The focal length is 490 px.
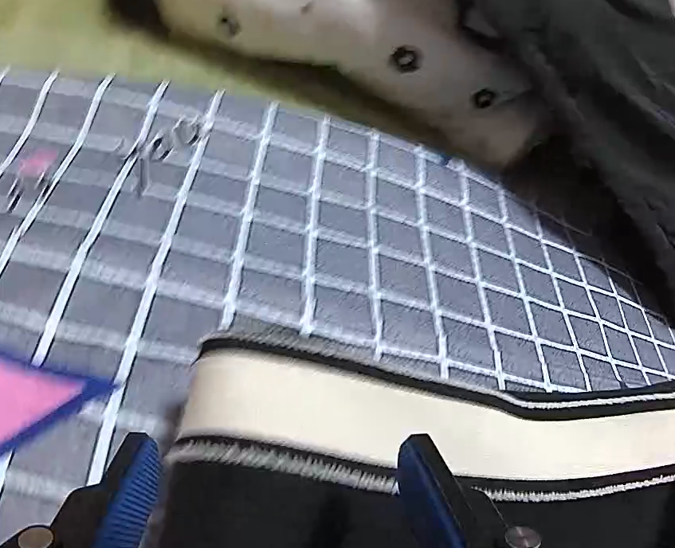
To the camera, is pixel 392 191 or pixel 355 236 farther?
pixel 392 191

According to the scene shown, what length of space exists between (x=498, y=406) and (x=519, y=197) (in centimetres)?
29.9

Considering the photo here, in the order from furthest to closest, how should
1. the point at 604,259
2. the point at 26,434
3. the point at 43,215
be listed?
the point at 604,259 > the point at 43,215 > the point at 26,434

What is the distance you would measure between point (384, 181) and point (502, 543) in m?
0.316

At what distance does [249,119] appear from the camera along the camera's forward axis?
35.0 cm

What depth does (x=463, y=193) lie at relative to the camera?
397mm

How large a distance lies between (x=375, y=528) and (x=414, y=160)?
309mm

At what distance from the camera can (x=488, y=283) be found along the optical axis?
34.4cm

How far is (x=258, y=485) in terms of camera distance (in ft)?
0.449

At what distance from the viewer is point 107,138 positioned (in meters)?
0.304

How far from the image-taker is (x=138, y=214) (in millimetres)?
272

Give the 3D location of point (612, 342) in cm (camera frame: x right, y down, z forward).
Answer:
(23.1, 5.1, 36.1)

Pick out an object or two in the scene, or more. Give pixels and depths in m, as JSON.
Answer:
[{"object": "grey checked blanket", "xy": [327, 243], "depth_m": 0.309}, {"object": "cream waistband", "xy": [366, 418], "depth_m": 0.162}]

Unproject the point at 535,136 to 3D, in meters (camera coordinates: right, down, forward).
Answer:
(0.201, -0.140, 0.456)

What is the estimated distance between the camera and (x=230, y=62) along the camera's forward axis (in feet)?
1.467

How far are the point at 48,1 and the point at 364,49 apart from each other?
409 millimetres

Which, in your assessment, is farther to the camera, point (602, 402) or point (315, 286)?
point (315, 286)

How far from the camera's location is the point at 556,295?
371 mm
